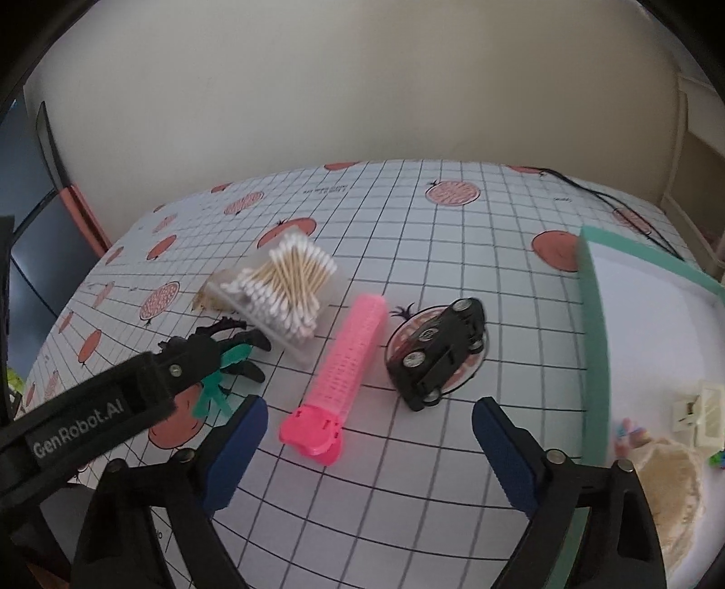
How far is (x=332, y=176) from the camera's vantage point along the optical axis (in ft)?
1.27

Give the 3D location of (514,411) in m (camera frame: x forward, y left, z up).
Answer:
(0.137, -0.084, -0.052)

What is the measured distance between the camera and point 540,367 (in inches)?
5.89

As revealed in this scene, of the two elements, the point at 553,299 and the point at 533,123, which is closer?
the point at 553,299

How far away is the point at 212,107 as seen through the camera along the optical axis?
0.42m

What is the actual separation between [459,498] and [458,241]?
20.6 centimetres

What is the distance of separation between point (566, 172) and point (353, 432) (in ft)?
1.76

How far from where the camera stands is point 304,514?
12.2cm

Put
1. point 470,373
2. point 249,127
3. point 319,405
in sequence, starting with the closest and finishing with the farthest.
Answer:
point 319,405
point 470,373
point 249,127

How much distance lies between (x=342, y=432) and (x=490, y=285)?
14.9 cm

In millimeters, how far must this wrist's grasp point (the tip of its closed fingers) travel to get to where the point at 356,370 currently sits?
24

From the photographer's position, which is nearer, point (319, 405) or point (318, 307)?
point (319, 405)

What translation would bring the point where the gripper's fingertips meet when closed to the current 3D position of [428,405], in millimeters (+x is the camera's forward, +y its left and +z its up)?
(17, -33, -11)

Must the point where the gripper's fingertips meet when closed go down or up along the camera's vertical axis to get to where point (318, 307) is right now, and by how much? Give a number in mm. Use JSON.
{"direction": "up", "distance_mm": 45}

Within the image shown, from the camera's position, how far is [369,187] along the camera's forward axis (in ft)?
1.10

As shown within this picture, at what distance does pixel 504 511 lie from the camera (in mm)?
104

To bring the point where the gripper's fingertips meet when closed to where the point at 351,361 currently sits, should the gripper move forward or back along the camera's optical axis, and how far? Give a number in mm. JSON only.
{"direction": "forward", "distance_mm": 22}

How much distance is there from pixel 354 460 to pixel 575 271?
0.23m

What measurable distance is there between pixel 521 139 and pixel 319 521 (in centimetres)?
55.9

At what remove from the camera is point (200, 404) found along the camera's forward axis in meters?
0.16

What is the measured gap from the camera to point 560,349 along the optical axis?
153 mm

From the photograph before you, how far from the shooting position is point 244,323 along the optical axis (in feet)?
0.64

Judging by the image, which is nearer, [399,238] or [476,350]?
[476,350]

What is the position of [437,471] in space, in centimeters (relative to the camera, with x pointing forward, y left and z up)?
(12.7, -3.7, -7.9)

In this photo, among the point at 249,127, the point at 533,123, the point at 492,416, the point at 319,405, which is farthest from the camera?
the point at 249,127

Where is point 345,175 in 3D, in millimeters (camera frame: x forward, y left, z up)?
(379, 32, 217)

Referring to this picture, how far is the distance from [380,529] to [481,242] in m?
0.23
